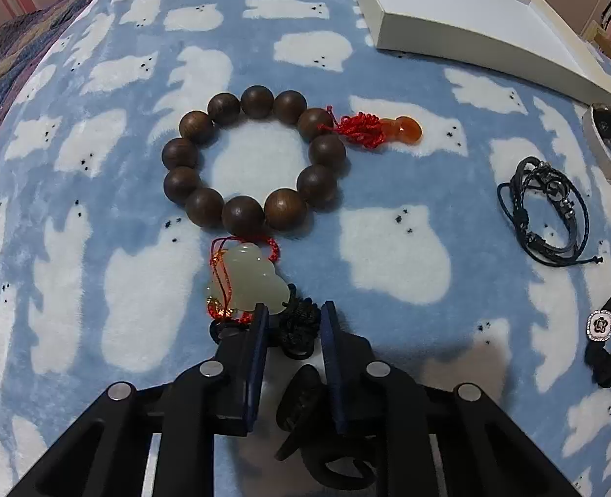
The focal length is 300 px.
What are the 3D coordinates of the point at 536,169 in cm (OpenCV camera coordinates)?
(15.1, -4.9, 14.9)

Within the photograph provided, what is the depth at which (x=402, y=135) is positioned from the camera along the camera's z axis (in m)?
0.159

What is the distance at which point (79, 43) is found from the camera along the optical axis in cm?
19.5

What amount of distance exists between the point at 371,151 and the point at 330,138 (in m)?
0.028

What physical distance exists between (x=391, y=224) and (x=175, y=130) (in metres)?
0.134

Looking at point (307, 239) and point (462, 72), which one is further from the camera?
point (462, 72)

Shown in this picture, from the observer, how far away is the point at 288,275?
137 millimetres

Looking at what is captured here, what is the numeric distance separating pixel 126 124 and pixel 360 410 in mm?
199

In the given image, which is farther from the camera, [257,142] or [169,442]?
[257,142]

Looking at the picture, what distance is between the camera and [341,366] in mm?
78

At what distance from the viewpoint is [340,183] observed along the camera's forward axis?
0.151m

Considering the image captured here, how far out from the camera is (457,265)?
0.462 feet

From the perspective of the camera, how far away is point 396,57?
0.184m

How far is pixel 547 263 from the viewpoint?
0.141 metres

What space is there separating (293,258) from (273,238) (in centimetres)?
1.4

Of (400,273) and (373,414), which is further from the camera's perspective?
(400,273)

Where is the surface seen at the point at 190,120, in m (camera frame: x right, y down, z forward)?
(-0.062, -0.069, 0.145)

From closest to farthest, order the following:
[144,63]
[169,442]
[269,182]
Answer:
[169,442], [269,182], [144,63]

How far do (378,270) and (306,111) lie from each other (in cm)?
8.9

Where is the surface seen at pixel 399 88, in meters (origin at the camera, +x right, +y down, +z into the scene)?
(0.063, -0.105, 0.174)

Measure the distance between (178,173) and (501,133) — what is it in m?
0.207

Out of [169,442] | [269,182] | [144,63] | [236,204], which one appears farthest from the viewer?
[144,63]

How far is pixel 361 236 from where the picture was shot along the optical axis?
0.144 metres
